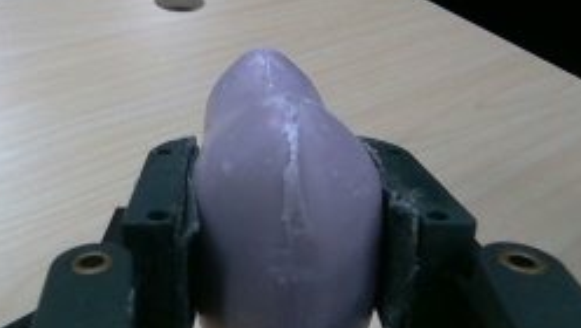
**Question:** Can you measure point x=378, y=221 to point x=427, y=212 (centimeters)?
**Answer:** 0.9 centimeters

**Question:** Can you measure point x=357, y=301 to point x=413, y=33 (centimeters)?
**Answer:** 46.8 centimeters

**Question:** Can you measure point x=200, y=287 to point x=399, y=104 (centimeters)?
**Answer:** 34.7 centimeters

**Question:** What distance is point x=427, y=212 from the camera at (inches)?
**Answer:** 3.1 inches

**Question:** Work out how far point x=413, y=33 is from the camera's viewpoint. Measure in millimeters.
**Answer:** 511 millimeters

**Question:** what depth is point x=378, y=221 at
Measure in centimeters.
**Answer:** 8.5 centimeters

